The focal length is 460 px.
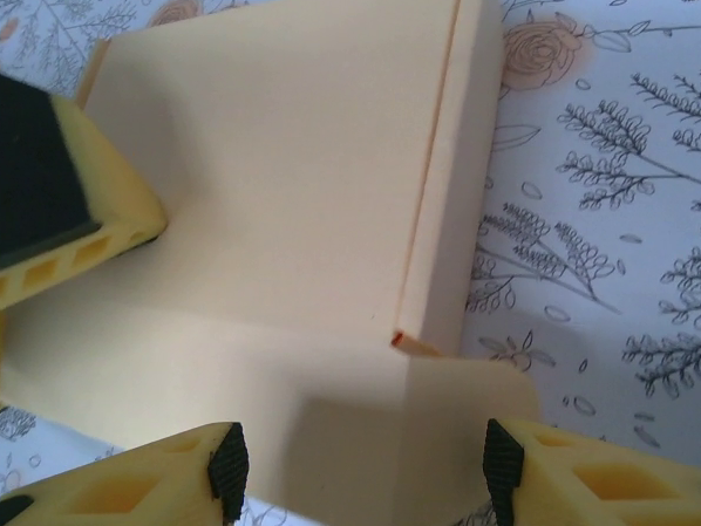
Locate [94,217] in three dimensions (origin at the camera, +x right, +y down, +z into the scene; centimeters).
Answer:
(-5.5, -1.0, 10.0)

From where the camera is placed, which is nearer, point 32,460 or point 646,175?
point 646,175

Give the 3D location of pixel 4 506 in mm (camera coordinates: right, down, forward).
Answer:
(-46, 33, 62)

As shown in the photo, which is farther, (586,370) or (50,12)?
(50,12)

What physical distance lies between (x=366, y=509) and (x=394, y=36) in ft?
0.361

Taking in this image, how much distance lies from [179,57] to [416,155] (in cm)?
9.9

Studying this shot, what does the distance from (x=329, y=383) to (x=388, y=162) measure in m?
0.052

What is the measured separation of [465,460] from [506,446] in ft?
0.082

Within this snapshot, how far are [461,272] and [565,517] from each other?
2.70 inches

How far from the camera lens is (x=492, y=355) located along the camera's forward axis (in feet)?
0.403

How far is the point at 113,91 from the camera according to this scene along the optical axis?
16.8 centimetres

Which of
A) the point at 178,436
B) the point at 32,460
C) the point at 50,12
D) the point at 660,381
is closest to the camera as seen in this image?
the point at 178,436

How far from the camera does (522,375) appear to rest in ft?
0.379

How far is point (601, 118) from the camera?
13.0 centimetres

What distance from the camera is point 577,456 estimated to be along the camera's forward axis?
7.1cm

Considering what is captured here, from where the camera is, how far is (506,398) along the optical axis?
110 millimetres

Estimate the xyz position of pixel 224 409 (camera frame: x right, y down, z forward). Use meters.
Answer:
(-0.030, 0.035, 0.110)

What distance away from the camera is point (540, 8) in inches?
5.89

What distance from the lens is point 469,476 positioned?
4.06 inches

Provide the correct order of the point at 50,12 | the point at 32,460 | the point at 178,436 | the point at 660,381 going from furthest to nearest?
the point at 50,12
the point at 32,460
the point at 660,381
the point at 178,436

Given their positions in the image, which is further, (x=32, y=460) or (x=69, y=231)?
(x=32, y=460)

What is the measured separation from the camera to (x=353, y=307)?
0.100 metres
